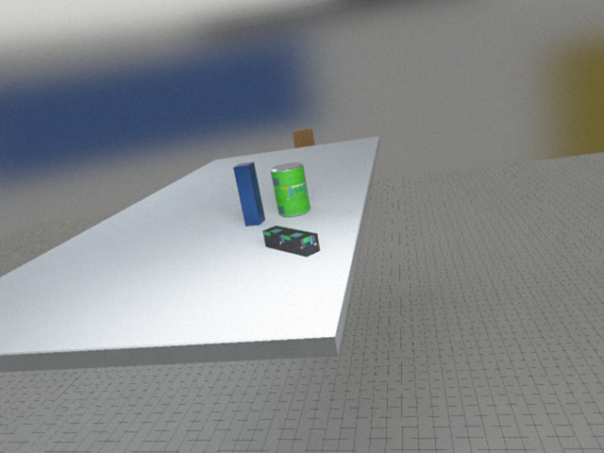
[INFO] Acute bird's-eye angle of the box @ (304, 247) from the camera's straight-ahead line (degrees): 38°
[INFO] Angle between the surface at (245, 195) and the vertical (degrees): 0°
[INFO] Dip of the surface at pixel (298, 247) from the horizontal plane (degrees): 90°
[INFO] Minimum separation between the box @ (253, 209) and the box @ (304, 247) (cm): 14.6 cm
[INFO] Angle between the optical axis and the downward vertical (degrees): 74°
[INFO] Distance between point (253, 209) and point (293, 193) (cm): 9.2 cm
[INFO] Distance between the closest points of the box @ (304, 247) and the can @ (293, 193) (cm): 15.8 cm
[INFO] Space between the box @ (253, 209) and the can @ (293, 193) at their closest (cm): 3.2 cm
